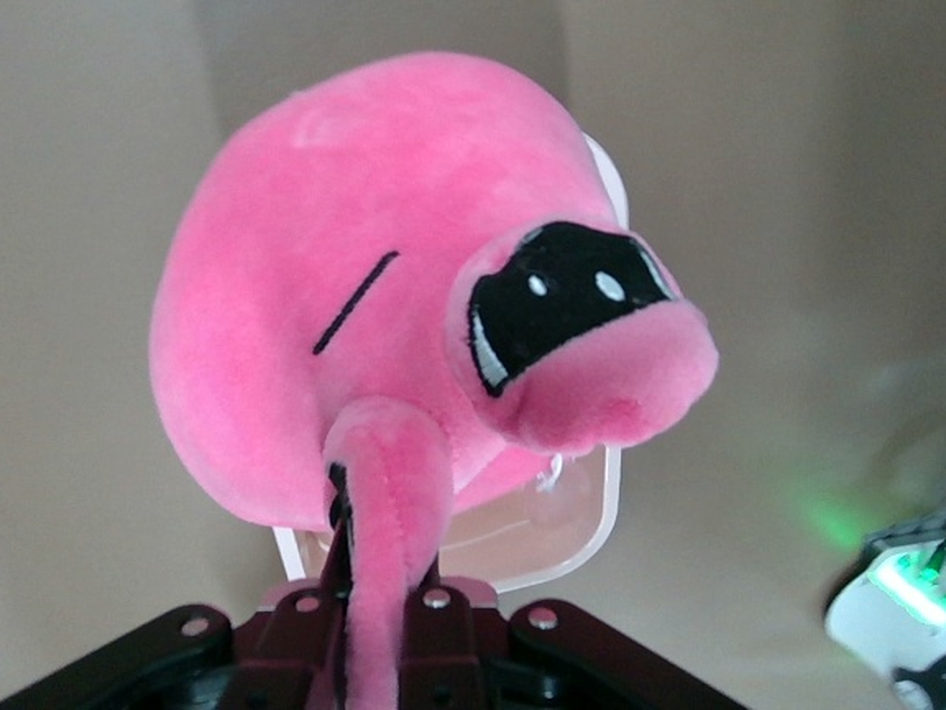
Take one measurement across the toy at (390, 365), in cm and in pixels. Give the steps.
Real size ≈ 13.6 cm
Edge pixels: (208, 492), (613, 212)
Size in the image = sqrt((613 - 208)^2 + (492 - 212)^2) = 492 px
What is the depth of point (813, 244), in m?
0.575
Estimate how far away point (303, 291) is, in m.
0.169
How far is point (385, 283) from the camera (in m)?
0.162
